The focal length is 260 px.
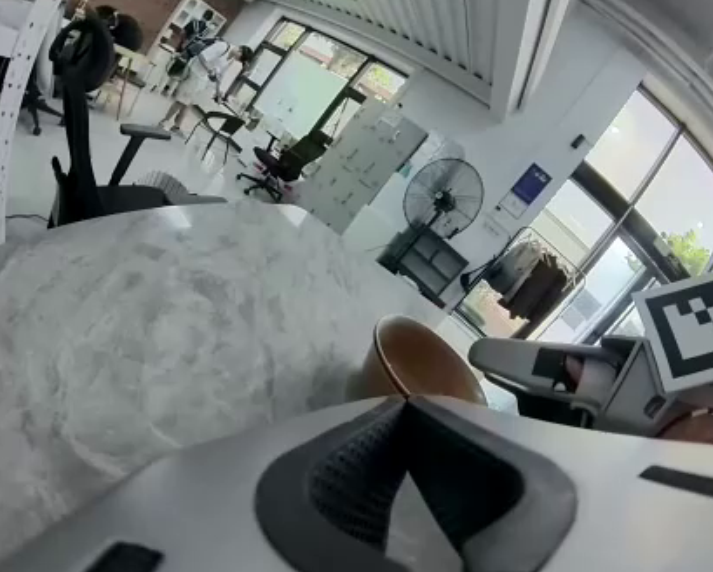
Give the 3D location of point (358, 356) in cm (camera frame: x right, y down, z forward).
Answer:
(0.1, 6.8, 25.1)

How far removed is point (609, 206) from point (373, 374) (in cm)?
405.9

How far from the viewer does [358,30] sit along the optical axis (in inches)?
120.25

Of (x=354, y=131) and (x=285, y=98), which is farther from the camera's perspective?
(x=285, y=98)

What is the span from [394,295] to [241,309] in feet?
0.90

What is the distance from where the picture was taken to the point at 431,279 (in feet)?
10.17

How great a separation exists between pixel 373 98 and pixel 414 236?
1.79 m

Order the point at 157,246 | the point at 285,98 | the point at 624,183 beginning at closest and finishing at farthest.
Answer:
the point at 157,246, the point at 624,183, the point at 285,98

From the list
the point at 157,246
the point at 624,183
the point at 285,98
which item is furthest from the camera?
the point at 285,98

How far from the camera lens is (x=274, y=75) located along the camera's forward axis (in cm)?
406.4

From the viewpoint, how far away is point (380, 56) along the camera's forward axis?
325.0cm

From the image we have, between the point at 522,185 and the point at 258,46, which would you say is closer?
the point at 522,185

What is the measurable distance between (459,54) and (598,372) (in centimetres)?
381.8

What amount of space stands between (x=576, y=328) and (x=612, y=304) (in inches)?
24.90

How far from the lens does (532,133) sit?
2477 mm

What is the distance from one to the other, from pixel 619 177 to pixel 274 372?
4311 mm

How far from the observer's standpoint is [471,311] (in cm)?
340.5

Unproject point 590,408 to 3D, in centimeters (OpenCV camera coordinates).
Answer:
(13.9, 7.9, 11.6)

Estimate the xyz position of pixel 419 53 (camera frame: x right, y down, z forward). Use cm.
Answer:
(73.5, -317.5, 277.3)

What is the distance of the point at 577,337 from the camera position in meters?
2.87

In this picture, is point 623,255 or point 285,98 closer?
point 623,255

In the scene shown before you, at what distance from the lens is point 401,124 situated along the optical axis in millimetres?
2704

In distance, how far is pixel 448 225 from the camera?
287.7 cm
